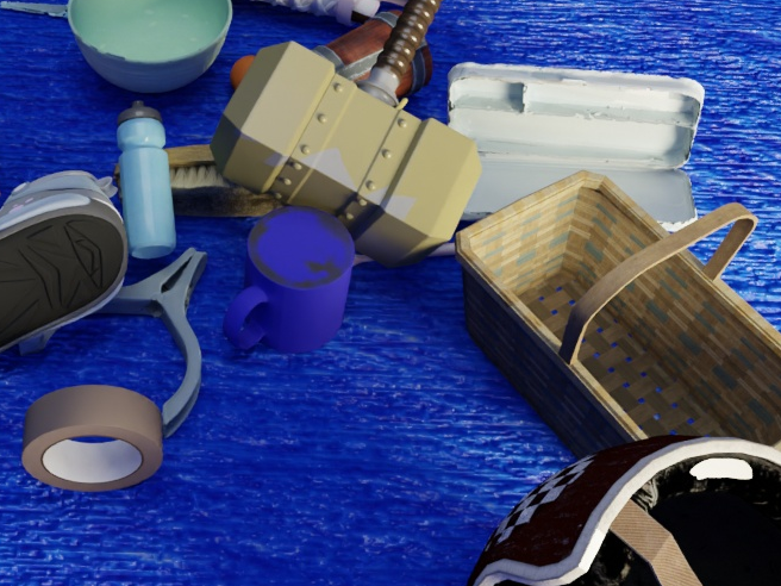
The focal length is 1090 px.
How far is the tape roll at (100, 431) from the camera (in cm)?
73.8
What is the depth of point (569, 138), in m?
0.854
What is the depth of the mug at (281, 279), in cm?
83.0
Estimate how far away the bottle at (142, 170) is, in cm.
87.8
